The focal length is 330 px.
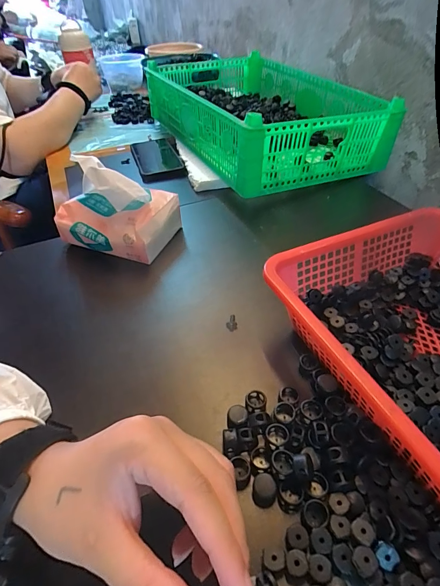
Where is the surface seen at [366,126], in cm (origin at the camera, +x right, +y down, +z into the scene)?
(22.5, -25.6, 51.2)

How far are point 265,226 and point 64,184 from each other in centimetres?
47.9

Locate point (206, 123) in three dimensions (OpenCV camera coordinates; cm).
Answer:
(-2.3, -28.2, 55.4)

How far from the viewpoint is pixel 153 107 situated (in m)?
0.78

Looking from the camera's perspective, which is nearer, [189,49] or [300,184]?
[300,184]

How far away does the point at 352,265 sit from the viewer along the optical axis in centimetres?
33.9

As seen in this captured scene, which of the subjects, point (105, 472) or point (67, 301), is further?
point (67, 301)

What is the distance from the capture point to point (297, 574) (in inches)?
7.62

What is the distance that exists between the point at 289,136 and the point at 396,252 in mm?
229

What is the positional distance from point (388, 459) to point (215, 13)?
1.27 metres

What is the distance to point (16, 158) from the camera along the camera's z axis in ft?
2.07

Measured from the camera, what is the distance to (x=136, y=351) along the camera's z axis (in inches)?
12.90

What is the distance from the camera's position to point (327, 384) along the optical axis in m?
0.27

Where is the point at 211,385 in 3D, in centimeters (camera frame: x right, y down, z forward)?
(-0.8, 8.2, 29.4)

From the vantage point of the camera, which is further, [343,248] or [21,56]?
[21,56]

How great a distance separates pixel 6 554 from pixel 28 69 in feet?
5.59

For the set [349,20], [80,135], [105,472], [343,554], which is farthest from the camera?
[80,135]

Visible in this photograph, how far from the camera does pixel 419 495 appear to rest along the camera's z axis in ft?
0.72

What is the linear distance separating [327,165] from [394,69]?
8.66 inches

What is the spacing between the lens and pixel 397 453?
0.24 metres

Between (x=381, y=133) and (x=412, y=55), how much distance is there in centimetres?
13.3

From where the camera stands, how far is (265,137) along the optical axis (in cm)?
45.0

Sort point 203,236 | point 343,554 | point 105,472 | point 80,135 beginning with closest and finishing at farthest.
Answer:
point 105,472
point 343,554
point 203,236
point 80,135
